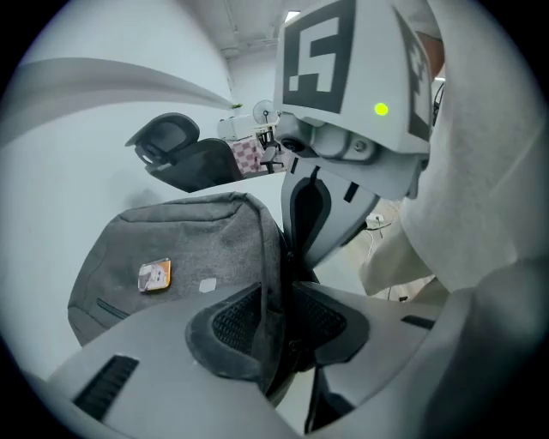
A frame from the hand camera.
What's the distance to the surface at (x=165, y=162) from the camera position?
38.7 cm

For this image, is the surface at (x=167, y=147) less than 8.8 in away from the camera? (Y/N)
N

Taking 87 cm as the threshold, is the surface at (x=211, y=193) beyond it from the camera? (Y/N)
N

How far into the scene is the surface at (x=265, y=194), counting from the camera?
32.2 cm

